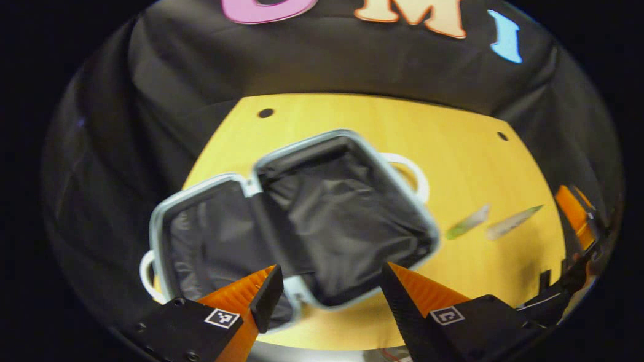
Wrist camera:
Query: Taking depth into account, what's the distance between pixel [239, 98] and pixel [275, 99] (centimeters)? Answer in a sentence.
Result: Measured point to point, pixel [239, 98] and pixel [275, 99] are 15.3 cm apart.
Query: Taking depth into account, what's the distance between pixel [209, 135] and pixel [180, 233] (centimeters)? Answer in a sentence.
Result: Measured point to point, pixel [209, 135] and pixel [180, 233] are 65.5 cm apart.
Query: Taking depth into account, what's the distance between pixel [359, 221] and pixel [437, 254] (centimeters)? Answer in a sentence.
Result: Measured point to point, pixel [359, 221] and pixel [437, 254] are 17.1 cm apart.
